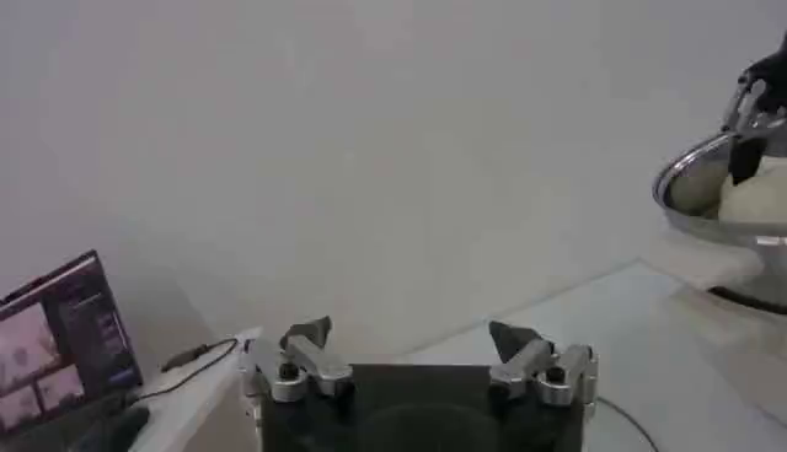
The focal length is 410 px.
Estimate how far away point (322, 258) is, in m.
0.76
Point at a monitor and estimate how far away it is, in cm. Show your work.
Position in the image: (67, 354)
Edges: (24, 286), (74, 409)
Size in pixels = √((74 − 24)² + (409 − 286)²) = 133 px
Physical size ≈ 24.5 cm
Depth = focal length × physical size / size in pixels = 410 × 24.5 / 133 = 75.5 cm
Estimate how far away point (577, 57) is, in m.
0.61
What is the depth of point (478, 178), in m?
0.69
